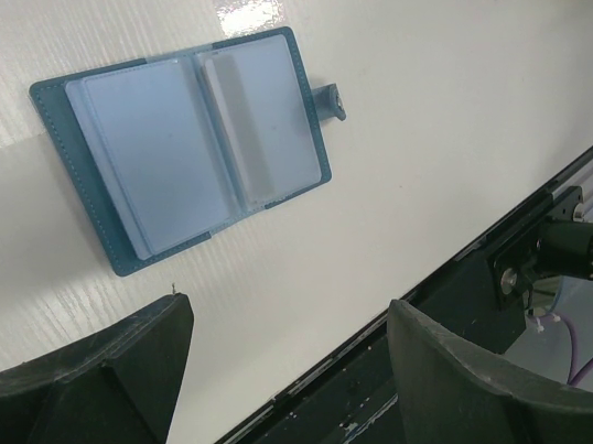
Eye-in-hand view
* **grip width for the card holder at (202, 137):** 9.9 cm
